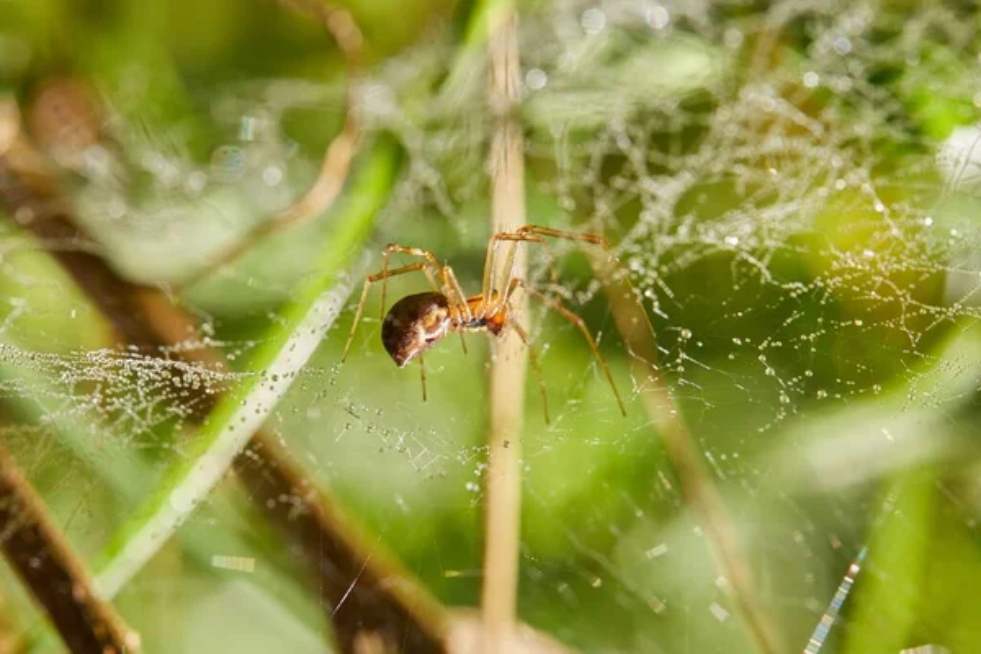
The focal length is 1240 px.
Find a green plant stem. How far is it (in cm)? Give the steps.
Pixel: (254, 386)
Opposite edges: (110, 595), (394, 151)
Size in pixels = √((394 - 110)² + (595 - 151)²) = 527 px
Physical size ≈ 2.7 cm
Distance = focal length · physical size / size in pixels = 1240 · 2.7 / 527 = 6.4 cm
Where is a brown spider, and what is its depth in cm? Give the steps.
Pixel: (468, 311)
Opposite edges: (357, 314), (628, 282)
Size in pixels = √((628 - 357)² + (314 - 282)²) = 273 px
Physical size ≈ 1.4 cm
Distance = focal length · physical size / size in pixels = 1240 · 1.4 / 273 = 6.4 cm
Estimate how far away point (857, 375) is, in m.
0.06
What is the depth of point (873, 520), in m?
0.06
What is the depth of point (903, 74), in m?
0.09
